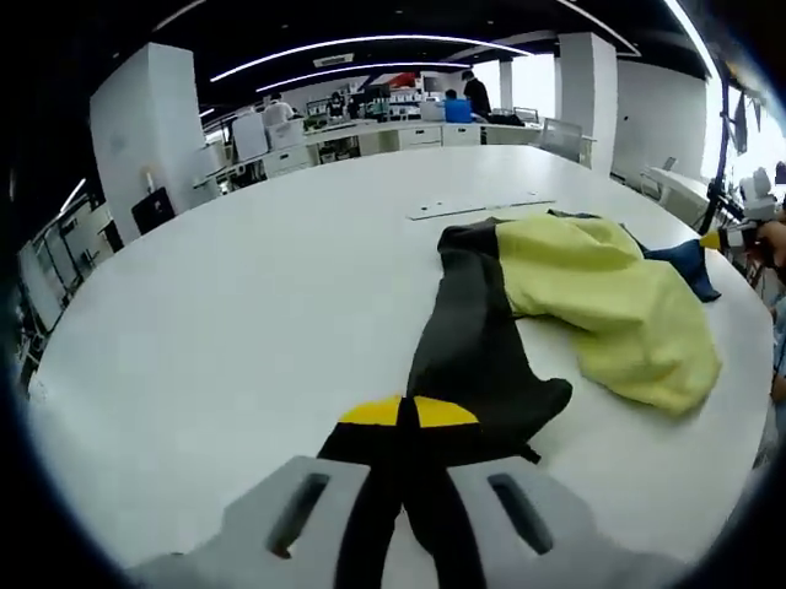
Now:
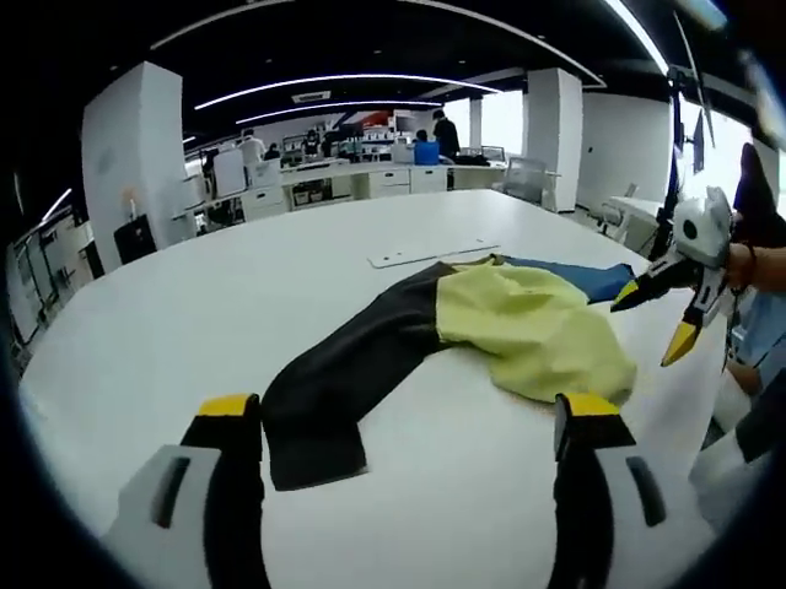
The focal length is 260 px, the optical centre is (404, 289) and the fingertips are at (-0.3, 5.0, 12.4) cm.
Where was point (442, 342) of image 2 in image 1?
[513, 314]
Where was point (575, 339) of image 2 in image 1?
[673, 316]
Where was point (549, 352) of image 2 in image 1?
[650, 334]
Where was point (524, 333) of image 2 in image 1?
[615, 304]
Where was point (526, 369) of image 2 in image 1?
[622, 356]
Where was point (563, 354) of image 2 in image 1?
[664, 337]
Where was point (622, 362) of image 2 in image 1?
[712, 354]
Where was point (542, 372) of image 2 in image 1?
[641, 361]
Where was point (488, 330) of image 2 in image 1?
[571, 299]
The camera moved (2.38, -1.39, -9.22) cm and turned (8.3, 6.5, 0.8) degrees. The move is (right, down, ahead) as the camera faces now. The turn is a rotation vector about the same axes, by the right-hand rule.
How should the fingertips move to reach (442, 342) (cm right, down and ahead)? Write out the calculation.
Match in image 1: (513, 314)
Lens distortion: too large to triangulate
Estimated depth ≈ 30.9 cm
Right of the camera ≈ 4.7 cm
Down from the camera ≈ 6.5 cm
From the fingertips = (right, down, depth) - fingertips = (4.7, 6.5, 30.9) - (-0.3, 5.0, 12.4) = (5.0, 1.5, 18.5) cm
If I closed now, would that point be between the fingertips? no
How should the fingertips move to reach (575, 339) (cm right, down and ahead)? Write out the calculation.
Match in image 1: (673, 316)
Lens distortion: too large to triangulate
Estimated depth ≈ 23.3 cm
Right of the camera ≈ 18.5 cm
Down from the camera ≈ 5.4 cm
From the fingertips = (right, down, depth) - fingertips = (18.5, 5.4, 23.3) - (-0.3, 5.0, 12.4) = (18.8, 0.4, 10.9) cm
If I closed now, would that point be between the fingertips? no
